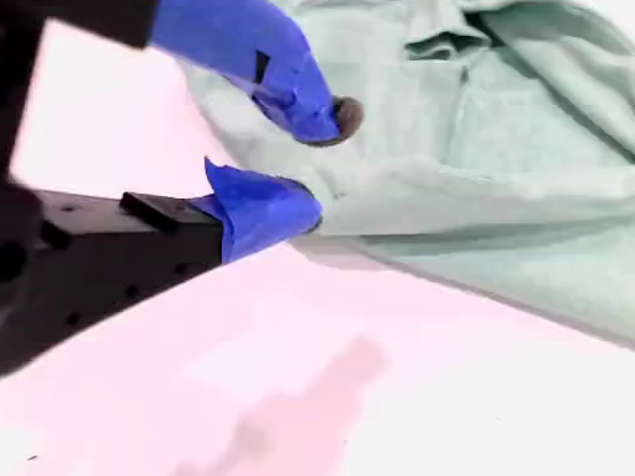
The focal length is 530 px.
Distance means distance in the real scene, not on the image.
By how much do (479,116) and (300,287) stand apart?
110 mm

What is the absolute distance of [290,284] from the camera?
22.5 centimetres

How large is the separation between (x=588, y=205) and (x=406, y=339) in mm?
82

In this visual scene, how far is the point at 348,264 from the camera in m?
0.218

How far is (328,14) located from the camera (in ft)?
0.861

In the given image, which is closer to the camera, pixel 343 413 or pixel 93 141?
pixel 343 413

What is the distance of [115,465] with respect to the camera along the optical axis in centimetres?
22.0

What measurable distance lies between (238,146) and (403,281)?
0.103 meters

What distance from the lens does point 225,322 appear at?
23.0 centimetres

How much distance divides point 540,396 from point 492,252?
0.054 meters

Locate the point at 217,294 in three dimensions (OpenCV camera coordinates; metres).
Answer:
(-0.043, 0.026, 0.238)

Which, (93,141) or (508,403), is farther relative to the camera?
(93,141)

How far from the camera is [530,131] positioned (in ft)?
0.680

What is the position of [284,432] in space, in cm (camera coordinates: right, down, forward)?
(-1.1, 7.6, 19.9)

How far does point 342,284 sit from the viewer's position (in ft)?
0.707

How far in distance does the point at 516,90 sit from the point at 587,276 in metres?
0.095

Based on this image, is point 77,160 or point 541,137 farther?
point 77,160

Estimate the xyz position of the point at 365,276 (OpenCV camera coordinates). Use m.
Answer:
(0.019, 0.017, 0.213)

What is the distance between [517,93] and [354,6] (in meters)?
0.101

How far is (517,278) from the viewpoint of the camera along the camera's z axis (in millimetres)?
180

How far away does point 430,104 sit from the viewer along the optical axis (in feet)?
0.721
